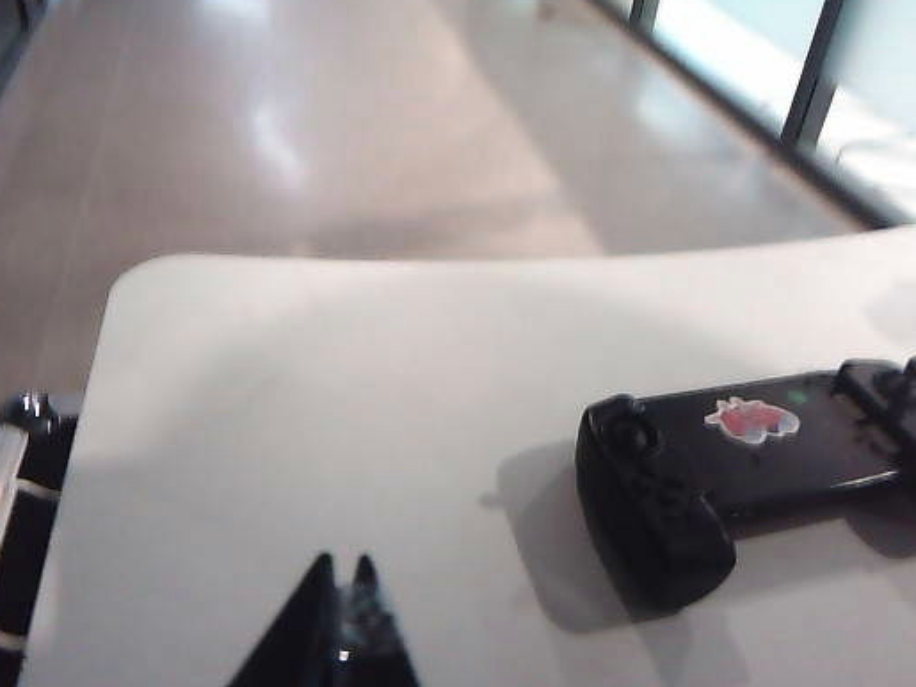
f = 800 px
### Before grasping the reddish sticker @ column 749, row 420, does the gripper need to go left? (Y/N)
N.

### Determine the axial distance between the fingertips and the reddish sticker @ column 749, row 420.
0.286 metres.

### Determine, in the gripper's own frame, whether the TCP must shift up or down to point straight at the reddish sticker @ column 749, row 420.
Down.

